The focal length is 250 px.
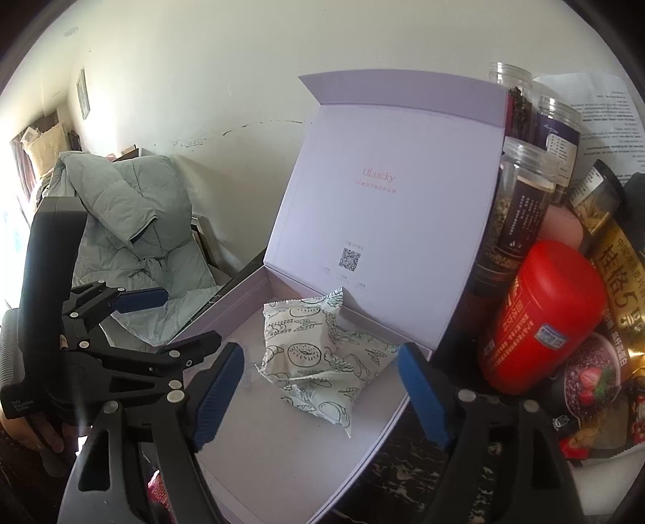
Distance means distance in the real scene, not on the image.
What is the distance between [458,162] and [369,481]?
30.5 centimetres

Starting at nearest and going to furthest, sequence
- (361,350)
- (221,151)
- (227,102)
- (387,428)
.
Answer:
(387,428), (361,350), (227,102), (221,151)

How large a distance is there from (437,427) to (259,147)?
1.798ft

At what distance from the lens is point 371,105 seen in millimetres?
228

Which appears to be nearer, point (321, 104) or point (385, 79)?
point (385, 79)

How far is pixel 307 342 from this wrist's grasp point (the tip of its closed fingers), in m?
0.065

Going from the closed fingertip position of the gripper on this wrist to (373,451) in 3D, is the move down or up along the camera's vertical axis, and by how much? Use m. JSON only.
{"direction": "down", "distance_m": 0.095}

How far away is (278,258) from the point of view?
0.296 m

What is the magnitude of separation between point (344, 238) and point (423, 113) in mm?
160

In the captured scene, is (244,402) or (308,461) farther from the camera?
(244,402)

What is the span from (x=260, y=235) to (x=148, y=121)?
643 mm

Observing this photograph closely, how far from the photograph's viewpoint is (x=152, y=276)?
629mm

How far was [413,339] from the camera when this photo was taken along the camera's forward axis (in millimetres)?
213

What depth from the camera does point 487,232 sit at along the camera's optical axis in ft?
0.631

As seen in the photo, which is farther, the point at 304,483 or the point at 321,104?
the point at 321,104

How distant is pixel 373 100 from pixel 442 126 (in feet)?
0.275

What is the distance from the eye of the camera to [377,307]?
0.758ft

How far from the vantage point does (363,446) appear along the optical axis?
0.633 ft

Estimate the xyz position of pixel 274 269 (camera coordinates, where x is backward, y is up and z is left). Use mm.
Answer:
(-300, 12, 56)

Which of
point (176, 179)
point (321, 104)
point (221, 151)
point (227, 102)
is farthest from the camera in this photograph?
point (176, 179)

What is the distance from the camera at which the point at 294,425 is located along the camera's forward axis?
215mm

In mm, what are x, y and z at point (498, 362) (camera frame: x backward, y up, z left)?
(-195, -85, -182)

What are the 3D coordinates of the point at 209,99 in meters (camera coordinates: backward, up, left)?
(-0.433, 0.430, 0.265)

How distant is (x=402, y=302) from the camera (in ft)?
0.715

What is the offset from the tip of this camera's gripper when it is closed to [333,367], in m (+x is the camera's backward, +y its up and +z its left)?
(-0.055, -0.032, -0.009)

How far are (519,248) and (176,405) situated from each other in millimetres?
267

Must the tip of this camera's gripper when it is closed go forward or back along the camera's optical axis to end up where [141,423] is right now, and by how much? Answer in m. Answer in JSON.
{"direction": "back", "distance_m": 0.073}
